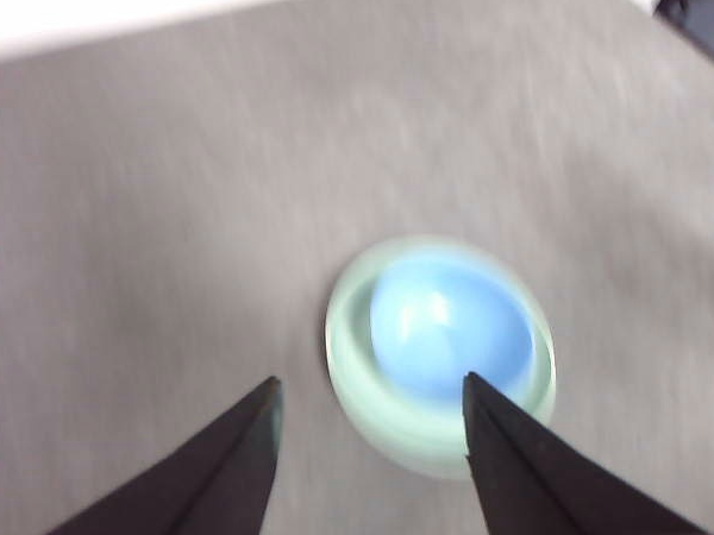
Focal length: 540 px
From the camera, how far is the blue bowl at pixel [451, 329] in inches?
19.0 inches
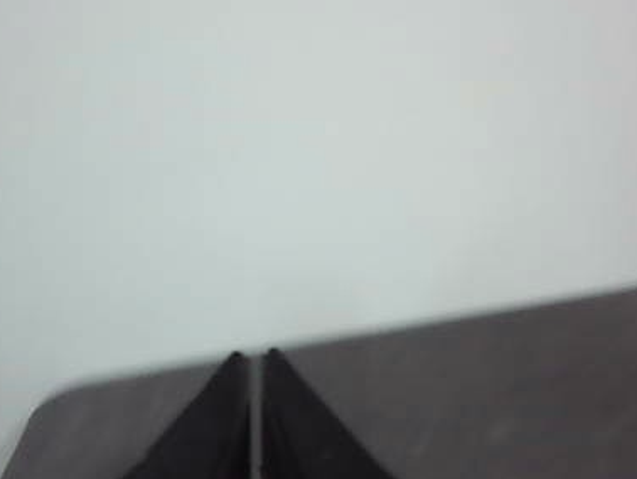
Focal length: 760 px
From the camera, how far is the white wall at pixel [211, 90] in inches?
28.2 inches
